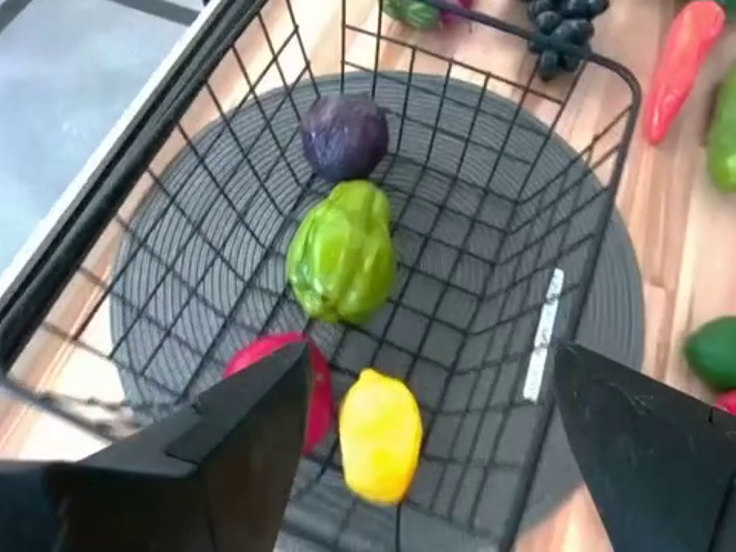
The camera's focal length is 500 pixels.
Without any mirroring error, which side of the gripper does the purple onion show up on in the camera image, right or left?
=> Left
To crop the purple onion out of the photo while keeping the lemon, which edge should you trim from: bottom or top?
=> Top
